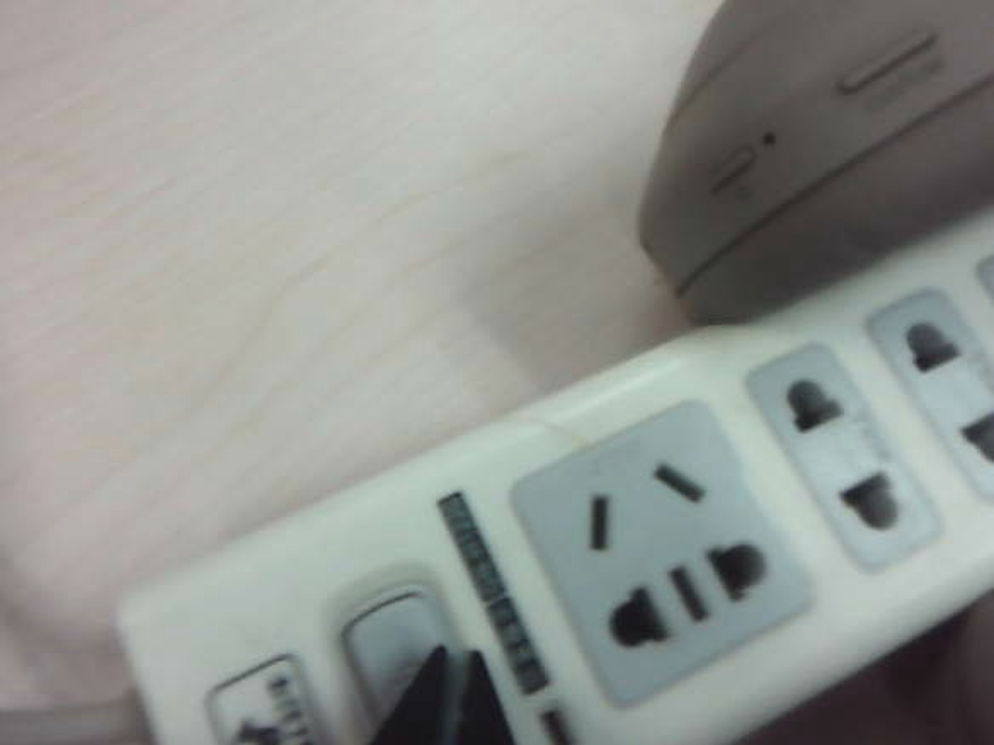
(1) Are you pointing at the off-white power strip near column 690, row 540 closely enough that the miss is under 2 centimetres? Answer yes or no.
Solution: no
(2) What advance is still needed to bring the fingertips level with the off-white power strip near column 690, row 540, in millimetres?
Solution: ~17 millimetres
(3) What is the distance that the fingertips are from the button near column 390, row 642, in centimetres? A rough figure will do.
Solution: ~1 centimetre
